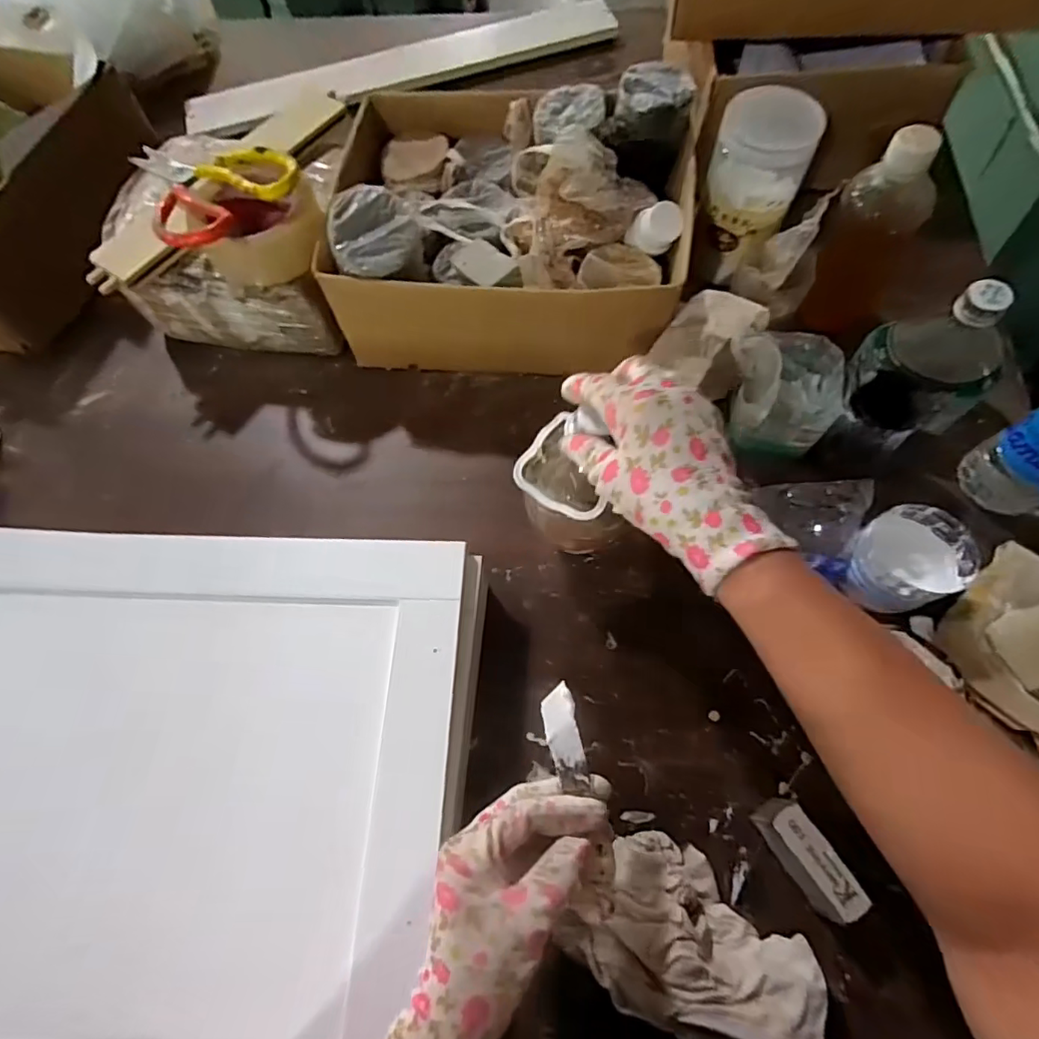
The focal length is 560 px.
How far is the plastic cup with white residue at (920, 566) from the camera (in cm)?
43.0
